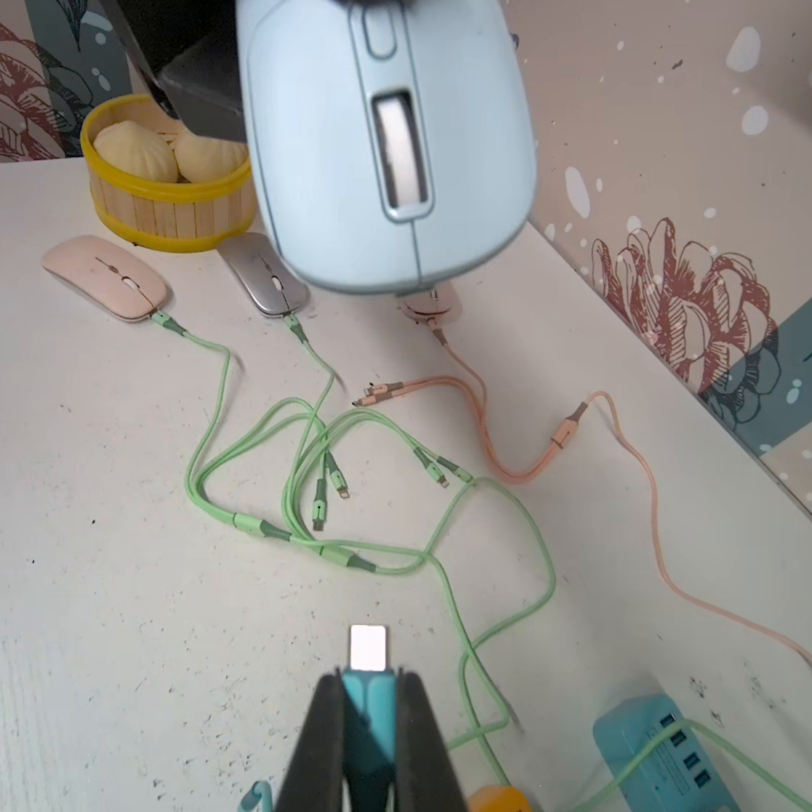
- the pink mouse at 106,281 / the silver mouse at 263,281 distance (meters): 0.136
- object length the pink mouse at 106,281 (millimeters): 112
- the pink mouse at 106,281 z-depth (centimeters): 43.1
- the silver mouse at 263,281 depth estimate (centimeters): 46.4
